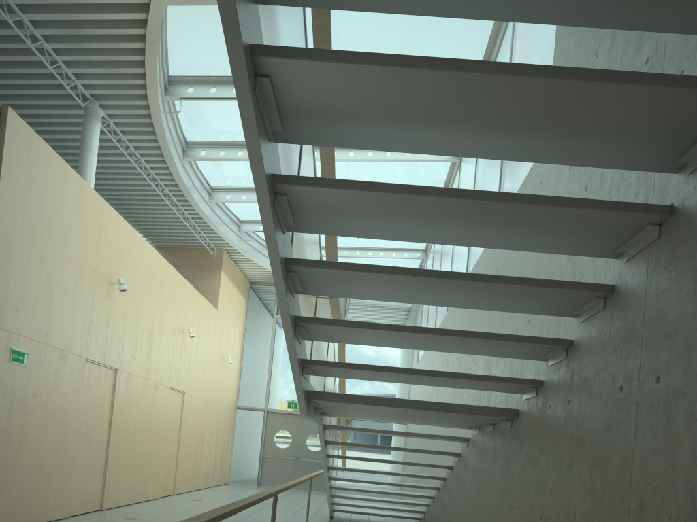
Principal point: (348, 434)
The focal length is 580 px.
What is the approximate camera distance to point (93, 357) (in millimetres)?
7544

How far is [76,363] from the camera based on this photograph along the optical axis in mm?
7126

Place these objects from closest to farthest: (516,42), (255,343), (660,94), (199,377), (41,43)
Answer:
(660,94)
(516,42)
(41,43)
(199,377)
(255,343)

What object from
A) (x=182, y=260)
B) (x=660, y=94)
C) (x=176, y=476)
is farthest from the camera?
(x=182, y=260)

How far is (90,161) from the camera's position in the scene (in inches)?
285

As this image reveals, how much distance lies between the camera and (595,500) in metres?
2.62

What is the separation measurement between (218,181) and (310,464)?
777 cm

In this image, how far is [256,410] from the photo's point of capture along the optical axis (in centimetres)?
1605

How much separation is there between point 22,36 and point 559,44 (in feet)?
17.3

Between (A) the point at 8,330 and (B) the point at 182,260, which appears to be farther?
(B) the point at 182,260

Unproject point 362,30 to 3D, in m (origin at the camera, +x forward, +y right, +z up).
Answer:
(6.63, 0.16, 4.64)

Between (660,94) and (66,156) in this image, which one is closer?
(660,94)

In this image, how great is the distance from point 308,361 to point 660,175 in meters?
2.09

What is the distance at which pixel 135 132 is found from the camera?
26.8 ft

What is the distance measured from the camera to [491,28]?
6.58 m

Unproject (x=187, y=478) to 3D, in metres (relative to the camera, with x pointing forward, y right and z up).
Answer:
(12.08, -3.36, -0.93)

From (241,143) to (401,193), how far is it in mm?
8257

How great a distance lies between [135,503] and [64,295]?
3.86 m

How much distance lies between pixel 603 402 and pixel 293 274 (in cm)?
157

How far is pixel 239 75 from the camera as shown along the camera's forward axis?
5.67 feet

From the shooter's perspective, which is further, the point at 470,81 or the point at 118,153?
the point at 118,153

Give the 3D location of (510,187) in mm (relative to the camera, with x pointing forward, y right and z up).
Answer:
(5251, 1474, 2236)

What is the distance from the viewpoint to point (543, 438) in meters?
3.48
